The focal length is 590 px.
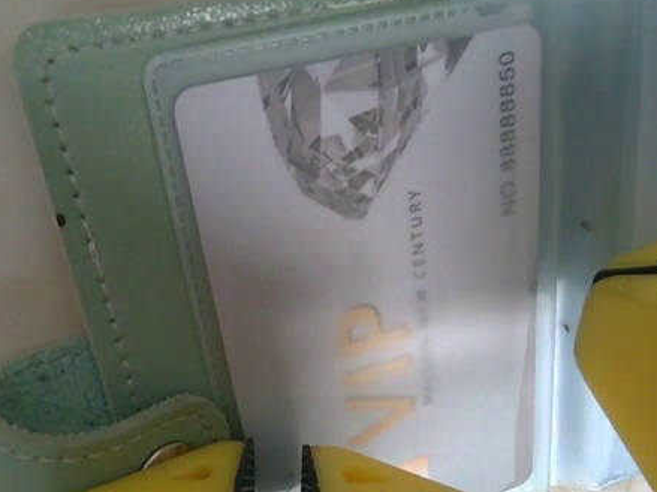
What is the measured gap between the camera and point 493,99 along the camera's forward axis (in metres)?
0.092

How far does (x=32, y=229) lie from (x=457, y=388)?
73 millimetres

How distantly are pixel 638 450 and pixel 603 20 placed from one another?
0.064 meters

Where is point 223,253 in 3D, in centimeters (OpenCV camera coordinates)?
(-1.5, 0.1, 8.1)

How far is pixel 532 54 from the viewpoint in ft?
0.303

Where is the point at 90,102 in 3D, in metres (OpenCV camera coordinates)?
(-0.029, -0.018, 0.071)

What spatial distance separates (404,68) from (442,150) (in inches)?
0.54

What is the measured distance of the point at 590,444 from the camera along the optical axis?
0.121 meters

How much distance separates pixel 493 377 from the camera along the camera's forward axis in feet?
0.350

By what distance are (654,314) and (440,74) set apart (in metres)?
0.042

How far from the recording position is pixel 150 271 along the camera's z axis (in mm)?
78

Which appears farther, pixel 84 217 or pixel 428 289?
pixel 428 289

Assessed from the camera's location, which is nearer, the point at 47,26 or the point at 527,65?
the point at 47,26

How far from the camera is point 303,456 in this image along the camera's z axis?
92mm

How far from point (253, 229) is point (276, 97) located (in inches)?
0.71

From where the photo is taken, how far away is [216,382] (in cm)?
8.6

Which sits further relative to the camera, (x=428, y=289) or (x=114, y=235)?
(x=428, y=289)

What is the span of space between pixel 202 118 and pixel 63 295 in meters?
0.032

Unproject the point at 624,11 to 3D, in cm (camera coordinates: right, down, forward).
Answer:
(4.7, -3.7, 9.7)

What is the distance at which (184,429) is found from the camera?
0.267 feet

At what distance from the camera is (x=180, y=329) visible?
8.1 cm
